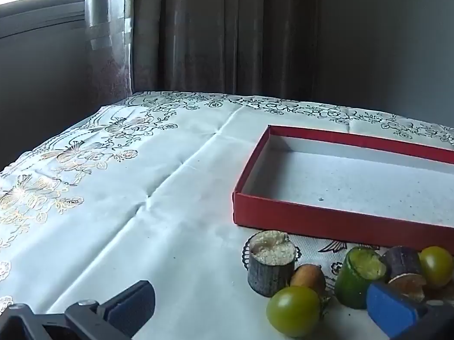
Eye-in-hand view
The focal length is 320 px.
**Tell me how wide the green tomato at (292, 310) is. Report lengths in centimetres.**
3.3 centimetres

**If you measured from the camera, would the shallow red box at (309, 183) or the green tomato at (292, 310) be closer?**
The green tomato

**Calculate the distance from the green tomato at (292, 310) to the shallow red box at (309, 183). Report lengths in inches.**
7.8 inches

